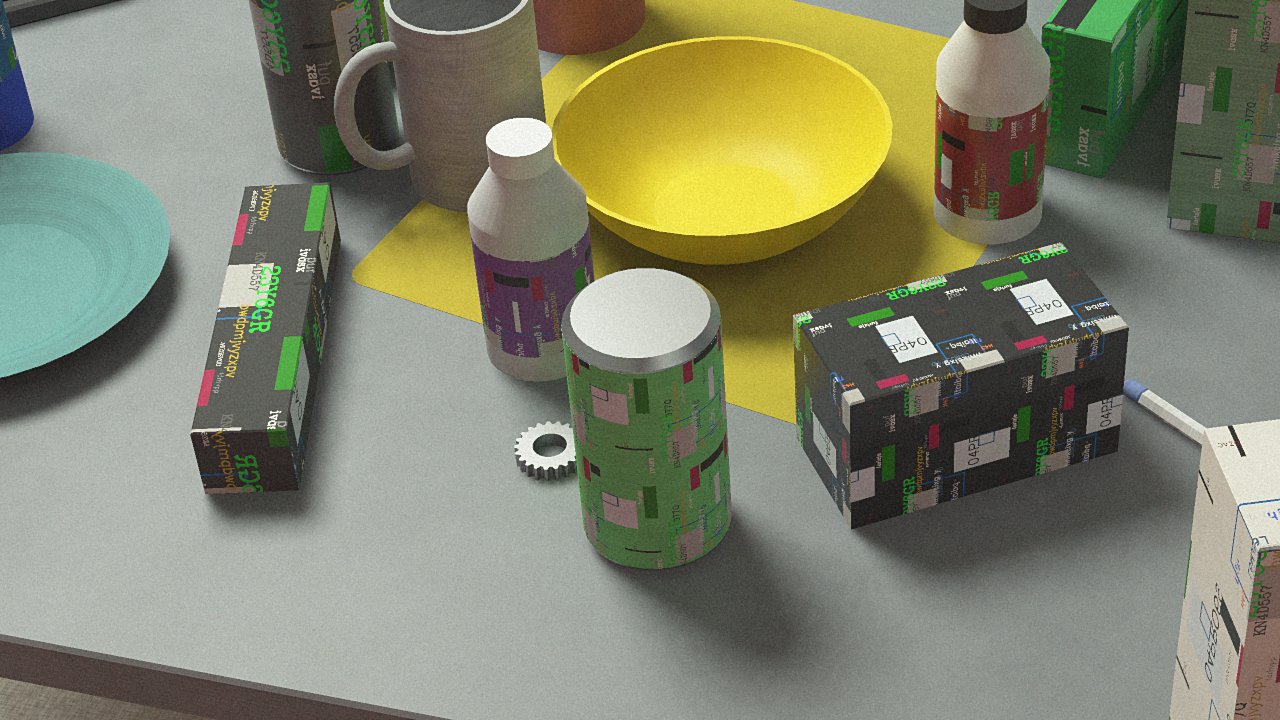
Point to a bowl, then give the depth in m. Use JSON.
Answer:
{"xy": [723, 146], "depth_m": 1.266}

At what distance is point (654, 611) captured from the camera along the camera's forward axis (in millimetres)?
1025

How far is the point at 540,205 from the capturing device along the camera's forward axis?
1.086 metres

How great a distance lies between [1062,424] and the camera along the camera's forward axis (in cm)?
105.6

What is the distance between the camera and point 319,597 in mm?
1044

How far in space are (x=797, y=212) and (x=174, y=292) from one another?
0.319 metres

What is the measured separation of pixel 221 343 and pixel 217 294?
9.6 centimetres

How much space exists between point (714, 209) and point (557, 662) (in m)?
0.312

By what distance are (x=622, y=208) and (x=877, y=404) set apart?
10.22 inches

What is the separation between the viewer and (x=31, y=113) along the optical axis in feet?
4.381

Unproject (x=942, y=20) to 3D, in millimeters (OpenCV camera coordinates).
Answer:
(171, -192, 1357)

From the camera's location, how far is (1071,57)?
47.13 inches

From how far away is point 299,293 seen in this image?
114.4cm

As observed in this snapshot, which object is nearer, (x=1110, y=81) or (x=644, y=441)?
(x=644, y=441)

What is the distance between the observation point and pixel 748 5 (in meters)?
1.381

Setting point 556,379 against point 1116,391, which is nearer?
point 1116,391

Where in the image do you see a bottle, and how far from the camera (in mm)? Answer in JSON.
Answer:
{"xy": [991, 125], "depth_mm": 1152}

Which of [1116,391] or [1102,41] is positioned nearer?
[1116,391]

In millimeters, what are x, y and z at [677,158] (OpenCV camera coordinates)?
(20, -106, 1262)
